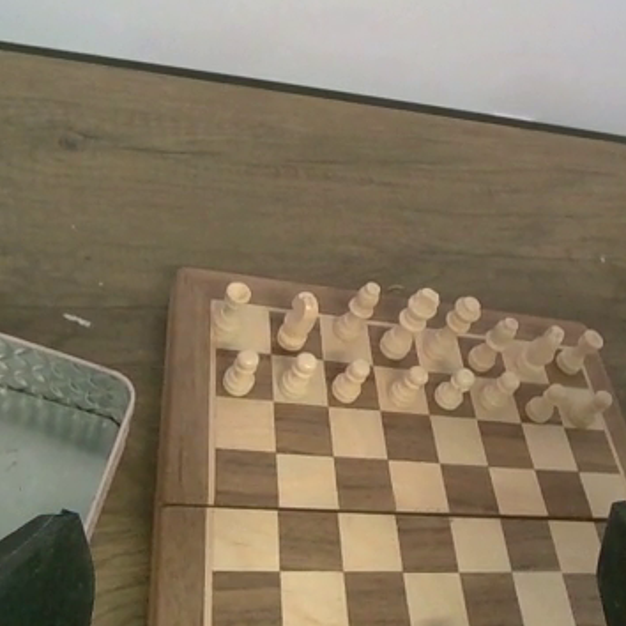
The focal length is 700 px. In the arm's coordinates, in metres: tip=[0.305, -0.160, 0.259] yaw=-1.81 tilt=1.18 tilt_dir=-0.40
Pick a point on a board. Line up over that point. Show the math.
Board: at (333, 536)
Where the gripper would land: below the picture
Offset right in the picture ≈ 0.074 m
Offset up in the picture ≈ 0.095 m
Picture right, in the arm's axes = (cos(yaw), sin(yaw)) = (cos(-1.81), sin(-1.81)) = (-0.237, -0.972)
Picture up, in the arm's axes = (-sin(yaw), cos(yaw)) = (0.972, -0.237)
Move = offset right × picture right + offset up × picture up = 0.074 × (-0.237, -0.972) + 0.095 × (0.972, -0.237) = (0.075, -0.094) m
Target = tip + move = (0.305, -0.160) + (0.075, -0.094) = (0.380, -0.254) m
Distance to move = √(0.075² + (-0.094)²) = 0.120 m
Lined up already (within 0.02 m)? 0.120 ≥ 0.02, so no
